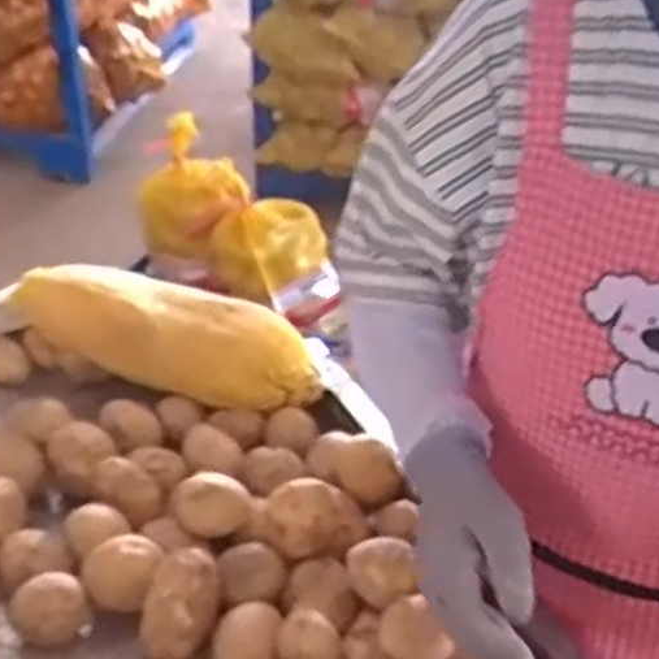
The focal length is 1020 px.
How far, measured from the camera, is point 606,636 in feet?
2.448

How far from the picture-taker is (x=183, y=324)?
0.999 metres

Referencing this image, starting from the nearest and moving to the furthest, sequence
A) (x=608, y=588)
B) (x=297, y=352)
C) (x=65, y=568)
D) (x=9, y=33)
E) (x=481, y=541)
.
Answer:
1. (x=481, y=541)
2. (x=608, y=588)
3. (x=65, y=568)
4. (x=297, y=352)
5. (x=9, y=33)

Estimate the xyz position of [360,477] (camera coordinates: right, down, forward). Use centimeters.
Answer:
(2.7, 12.9, 88.0)

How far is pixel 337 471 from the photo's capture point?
2.921ft

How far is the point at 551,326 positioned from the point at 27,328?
58.0cm

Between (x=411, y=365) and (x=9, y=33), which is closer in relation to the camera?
(x=411, y=365)

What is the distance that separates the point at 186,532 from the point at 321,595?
12.2cm

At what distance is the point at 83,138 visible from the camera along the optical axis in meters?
2.827

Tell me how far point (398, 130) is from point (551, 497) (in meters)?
0.284

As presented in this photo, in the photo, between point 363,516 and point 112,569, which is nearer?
point 112,569

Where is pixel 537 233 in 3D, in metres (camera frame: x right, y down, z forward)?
(0.137, -0.063, 0.673)

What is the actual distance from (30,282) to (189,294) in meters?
0.152

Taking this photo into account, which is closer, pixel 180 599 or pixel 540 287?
pixel 540 287

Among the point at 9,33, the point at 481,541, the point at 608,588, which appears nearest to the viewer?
the point at 481,541

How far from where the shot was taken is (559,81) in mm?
658

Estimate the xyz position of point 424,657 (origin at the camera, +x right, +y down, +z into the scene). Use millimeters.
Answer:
(67, 232, 710)

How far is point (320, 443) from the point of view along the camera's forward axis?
0.915m

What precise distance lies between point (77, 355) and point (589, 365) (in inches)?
21.34

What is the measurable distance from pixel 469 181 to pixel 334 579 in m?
0.329

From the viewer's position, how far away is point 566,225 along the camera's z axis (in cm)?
65.9

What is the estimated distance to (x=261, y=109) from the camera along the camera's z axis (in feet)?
8.575

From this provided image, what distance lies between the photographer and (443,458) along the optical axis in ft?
2.186
